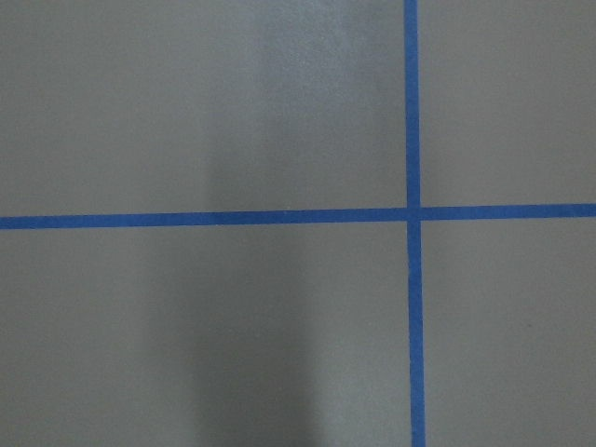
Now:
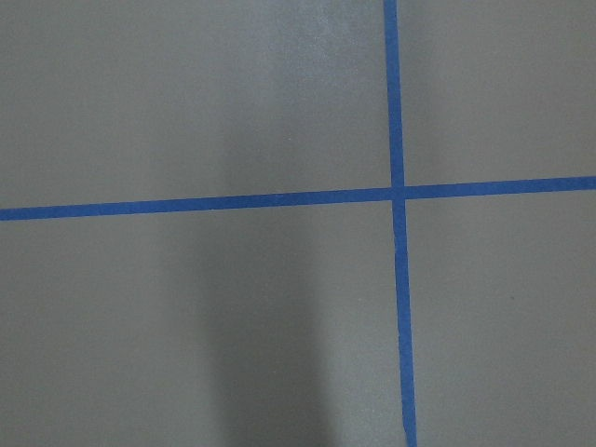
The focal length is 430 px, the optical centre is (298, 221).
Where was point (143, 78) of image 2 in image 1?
[150, 84]
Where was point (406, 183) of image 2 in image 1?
[422, 204]
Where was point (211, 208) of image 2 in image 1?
[217, 222]
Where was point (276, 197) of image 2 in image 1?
[285, 214]
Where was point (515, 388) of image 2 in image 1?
[530, 422]
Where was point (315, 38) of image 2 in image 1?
[331, 51]
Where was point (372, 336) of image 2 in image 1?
[381, 363]
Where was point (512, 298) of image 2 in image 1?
[529, 327]
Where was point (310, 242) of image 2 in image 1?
[320, 262]
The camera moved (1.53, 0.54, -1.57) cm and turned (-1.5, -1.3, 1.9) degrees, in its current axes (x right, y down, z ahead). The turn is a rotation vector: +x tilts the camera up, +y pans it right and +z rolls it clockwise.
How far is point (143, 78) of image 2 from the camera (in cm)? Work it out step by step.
Same point in image 1: (150, 84)
Lens distortion: small
With the camera's turn undone = (150, 84) rotated by (1.5, 1.3, -1.9) degrees = (155, 77)
Disparity in x = 155 - 143 = 12 px
Pixels from centre = 155 - 298 = -143 px
Depth = (focal length · move right - pixels from centre · move ahead) / disparity = (430 · 1.53 - (-143) · (-1.57)) / 12 = (657.9 - 224.51) / 12 = 433.39 / 12 = 36.1 cm
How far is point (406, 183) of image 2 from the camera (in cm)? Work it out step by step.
Same point in image 1: (422, 204)
Lens distortion: small
With the camera's turn undone = (422, 204) rotated by (1.5, 1.3, -1.9) degrees = (432, 188)
Disparity in x = 432 - 406 = 26 px
Pixels from centre = 432 - 298 = 134 px
Depth = (focal length · move right - pixels from centre · move ahead) / disparity = (430 · 1.53 - 134 · (-1.57)) / 26 = (657.9 - (-210.38)) / 26 = 868.28 / 26 = 33.4 cm
